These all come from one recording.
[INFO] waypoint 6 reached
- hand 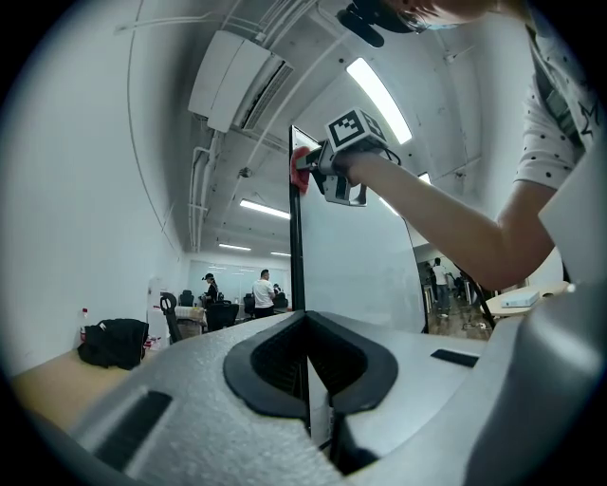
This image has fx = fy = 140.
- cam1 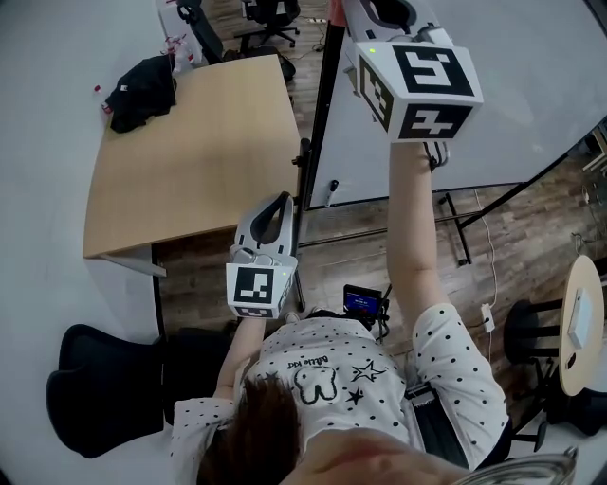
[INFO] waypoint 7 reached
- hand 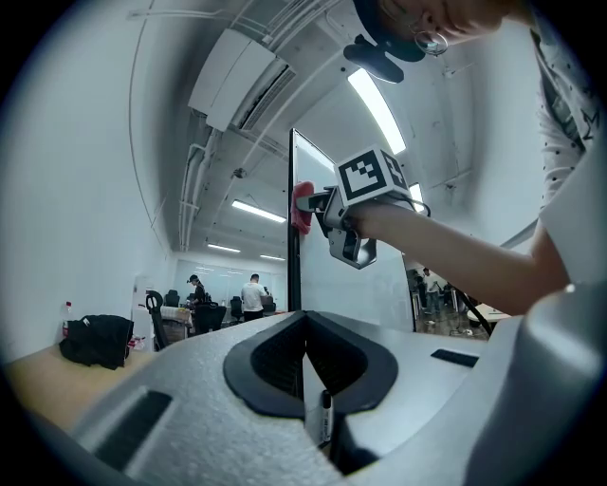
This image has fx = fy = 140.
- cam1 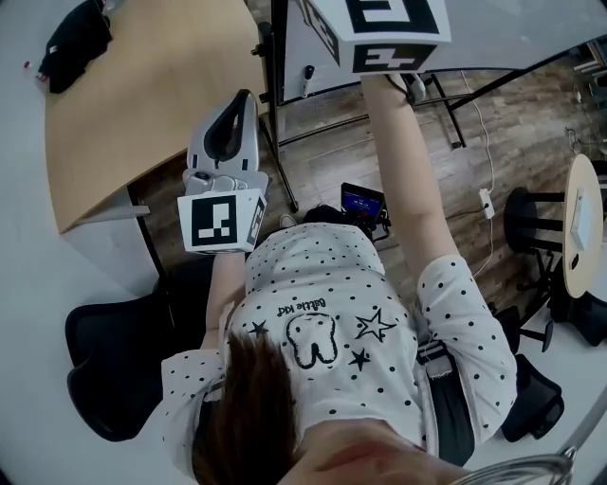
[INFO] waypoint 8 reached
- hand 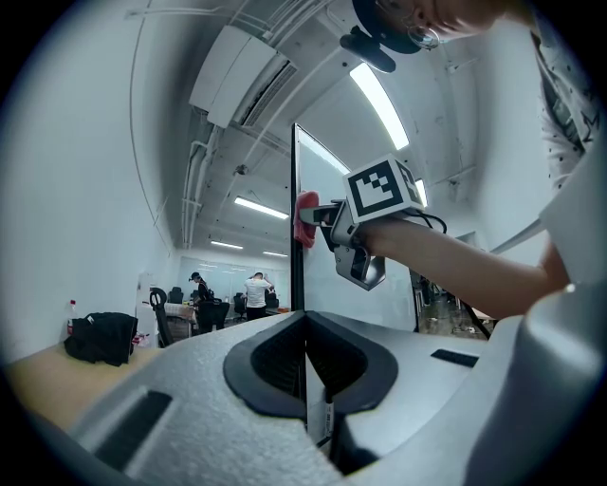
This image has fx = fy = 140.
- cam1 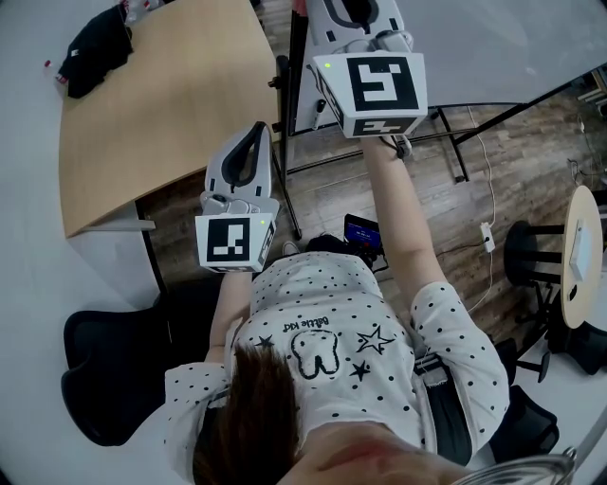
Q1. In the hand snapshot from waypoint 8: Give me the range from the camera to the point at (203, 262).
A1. 4.33 meters.

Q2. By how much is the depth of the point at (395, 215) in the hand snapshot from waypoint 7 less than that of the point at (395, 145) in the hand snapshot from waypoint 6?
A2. 1.86 meters.

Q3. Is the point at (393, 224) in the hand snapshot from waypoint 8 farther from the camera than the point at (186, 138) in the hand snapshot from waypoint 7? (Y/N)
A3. N.

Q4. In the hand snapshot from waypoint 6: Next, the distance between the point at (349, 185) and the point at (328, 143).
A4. 0.08 meters.

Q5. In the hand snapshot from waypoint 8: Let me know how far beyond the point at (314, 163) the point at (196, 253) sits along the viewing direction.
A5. 3.94 meters.

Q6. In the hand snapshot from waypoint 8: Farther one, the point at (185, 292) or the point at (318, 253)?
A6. The point at (185, 292).

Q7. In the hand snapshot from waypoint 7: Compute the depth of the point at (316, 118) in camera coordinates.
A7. 1.71 meters.

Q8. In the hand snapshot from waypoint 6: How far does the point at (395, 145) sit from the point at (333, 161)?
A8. 2.88 meters.

